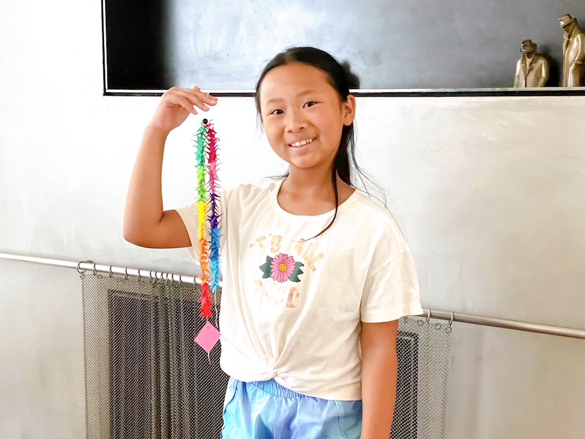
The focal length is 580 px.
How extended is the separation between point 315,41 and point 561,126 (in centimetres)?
62

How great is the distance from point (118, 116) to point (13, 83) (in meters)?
0.38

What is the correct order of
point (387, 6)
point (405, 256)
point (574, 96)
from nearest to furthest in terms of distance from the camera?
point (405, 256)
point (574, 96)
point (387, 6)

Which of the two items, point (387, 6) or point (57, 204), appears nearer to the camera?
point (387, 6)

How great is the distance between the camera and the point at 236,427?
3.15 feet

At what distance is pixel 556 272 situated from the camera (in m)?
1.21

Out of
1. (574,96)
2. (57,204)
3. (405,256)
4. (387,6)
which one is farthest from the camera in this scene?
(57,204)

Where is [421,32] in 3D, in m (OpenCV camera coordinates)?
(0.30, -0.43, 1.35)

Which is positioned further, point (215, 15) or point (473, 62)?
point (215, 15)

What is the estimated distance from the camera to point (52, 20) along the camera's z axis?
5.41ft

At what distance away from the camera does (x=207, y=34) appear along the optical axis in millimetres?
1623

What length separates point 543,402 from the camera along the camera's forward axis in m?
1.27

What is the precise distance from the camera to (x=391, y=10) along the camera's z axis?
1.37 meters

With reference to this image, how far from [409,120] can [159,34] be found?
84 cm

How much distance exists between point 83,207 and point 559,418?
136cm

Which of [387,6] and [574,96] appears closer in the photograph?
[574,96]

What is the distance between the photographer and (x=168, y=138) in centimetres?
159

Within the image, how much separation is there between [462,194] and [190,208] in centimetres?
60

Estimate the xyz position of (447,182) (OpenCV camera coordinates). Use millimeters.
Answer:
(339, -81, 1276)

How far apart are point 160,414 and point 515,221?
106 cm

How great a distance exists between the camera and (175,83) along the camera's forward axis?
171 centimetres

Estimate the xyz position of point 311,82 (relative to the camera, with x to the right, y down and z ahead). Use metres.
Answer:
(0.03, -0.21, 0.91)

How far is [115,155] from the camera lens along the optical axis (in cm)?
164
